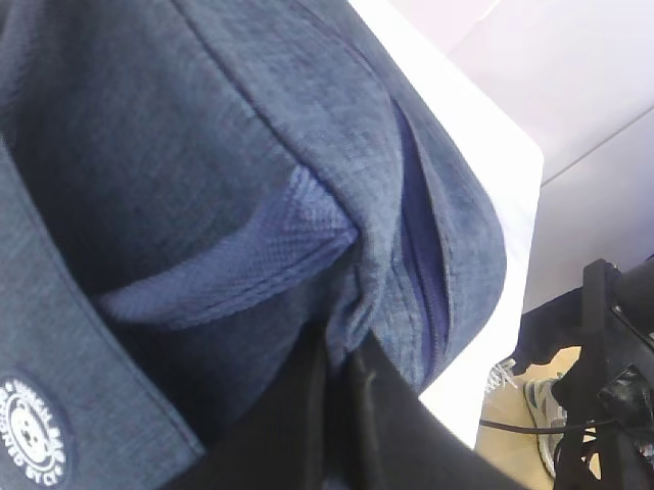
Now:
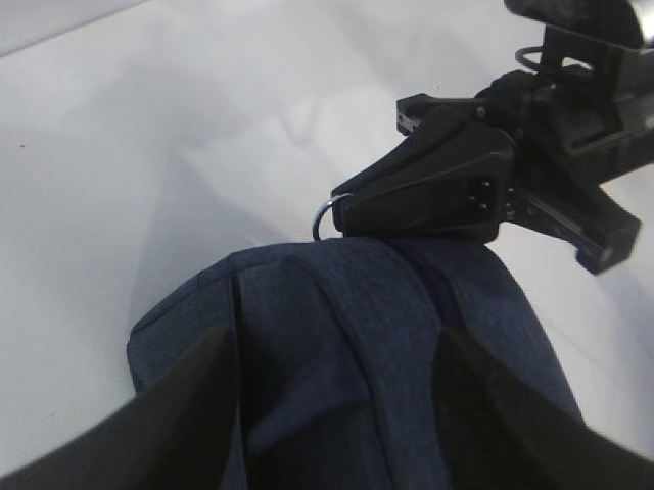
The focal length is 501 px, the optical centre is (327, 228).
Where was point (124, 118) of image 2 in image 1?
out of view
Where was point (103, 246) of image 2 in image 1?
out of view
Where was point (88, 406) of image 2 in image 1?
out of view
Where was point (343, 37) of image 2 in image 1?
out of view
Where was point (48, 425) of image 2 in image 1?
out of view
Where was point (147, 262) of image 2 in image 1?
out of view
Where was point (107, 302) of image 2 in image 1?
out of view
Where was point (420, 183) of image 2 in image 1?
out of view
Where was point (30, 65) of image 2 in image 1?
out of view
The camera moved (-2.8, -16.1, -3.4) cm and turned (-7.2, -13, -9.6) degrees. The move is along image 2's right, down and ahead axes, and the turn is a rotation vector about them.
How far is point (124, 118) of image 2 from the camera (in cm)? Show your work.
Same point in image 1: out of view, so can't triangulate
Depth by eye: about 35.1 cm
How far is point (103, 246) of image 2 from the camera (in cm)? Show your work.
Same point in image 1: out of view, so can't triangulate
Depth by eye: about 31.6 cm
